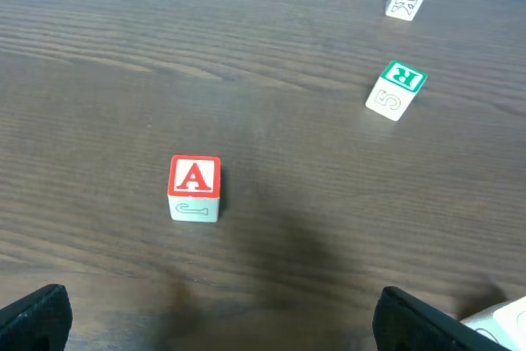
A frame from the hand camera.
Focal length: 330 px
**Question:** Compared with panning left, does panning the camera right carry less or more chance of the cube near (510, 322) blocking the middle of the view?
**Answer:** more

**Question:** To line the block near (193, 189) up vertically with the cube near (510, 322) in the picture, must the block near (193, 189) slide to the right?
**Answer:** yes

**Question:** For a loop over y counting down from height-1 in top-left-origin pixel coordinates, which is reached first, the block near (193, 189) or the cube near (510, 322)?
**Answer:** the cube

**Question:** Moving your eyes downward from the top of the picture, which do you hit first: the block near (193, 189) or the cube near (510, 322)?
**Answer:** the block

